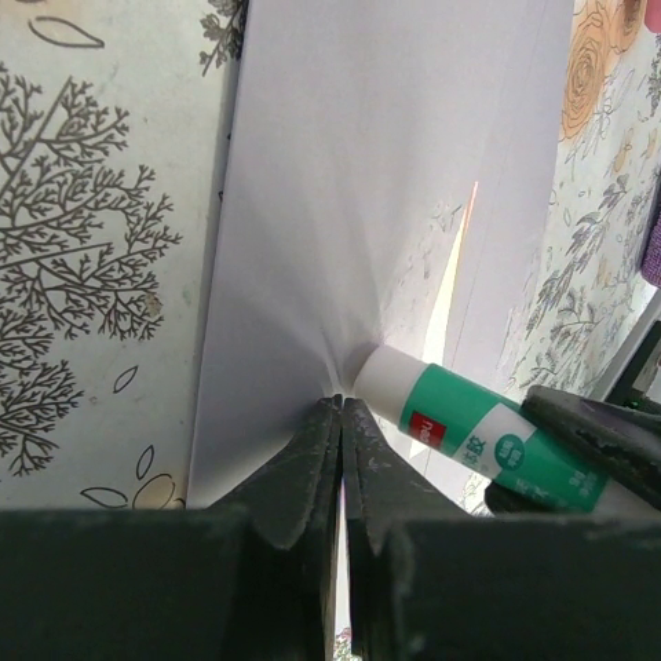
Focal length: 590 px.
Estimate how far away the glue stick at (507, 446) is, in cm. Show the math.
Real size ≈ 1.6 cm
Opposite edges: (490, 478), (523, 417)
Size in pixels = √((523 − 490)² + (478 − 417)²) = 69 px
Distance from the camera = focal length × real size ÷ size in pixels = 590 × 1.6 ÷ 69 = 13.7 cm
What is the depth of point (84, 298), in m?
0.091
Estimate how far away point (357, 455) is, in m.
0.103
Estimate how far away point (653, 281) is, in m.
0.374
